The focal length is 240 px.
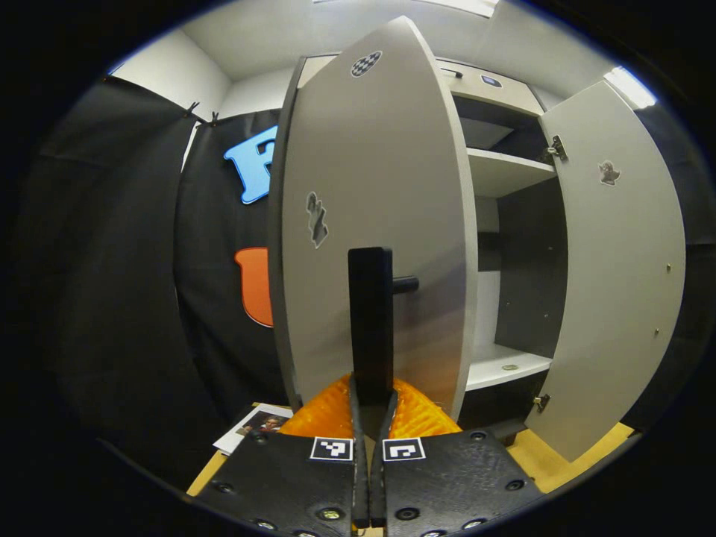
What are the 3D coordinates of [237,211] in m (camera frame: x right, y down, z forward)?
(-0.298, -0.159, 0.521)

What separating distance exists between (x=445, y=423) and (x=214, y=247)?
1.996 feet

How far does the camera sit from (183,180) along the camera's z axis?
1.615 ft

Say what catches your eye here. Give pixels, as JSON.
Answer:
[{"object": "printed card", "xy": [253, 422]}]

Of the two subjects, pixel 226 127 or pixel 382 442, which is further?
pixel 226 127

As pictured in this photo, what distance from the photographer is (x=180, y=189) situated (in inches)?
19.49

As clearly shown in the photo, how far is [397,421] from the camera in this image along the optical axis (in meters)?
0.083

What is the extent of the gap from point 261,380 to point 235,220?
0.470 meters

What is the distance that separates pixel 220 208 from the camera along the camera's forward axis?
51.7 cm

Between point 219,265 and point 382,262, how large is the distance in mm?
545

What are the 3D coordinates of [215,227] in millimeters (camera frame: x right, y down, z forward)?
(-359, -118, 518)

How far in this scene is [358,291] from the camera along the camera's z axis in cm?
11.1

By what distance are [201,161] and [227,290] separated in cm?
42.2

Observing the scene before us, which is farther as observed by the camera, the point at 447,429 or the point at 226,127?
the point at 226,127

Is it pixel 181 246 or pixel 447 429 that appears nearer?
pixel 447 429

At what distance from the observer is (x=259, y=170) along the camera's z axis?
517mm

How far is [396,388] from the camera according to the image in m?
0.112

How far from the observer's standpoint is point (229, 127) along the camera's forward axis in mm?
505
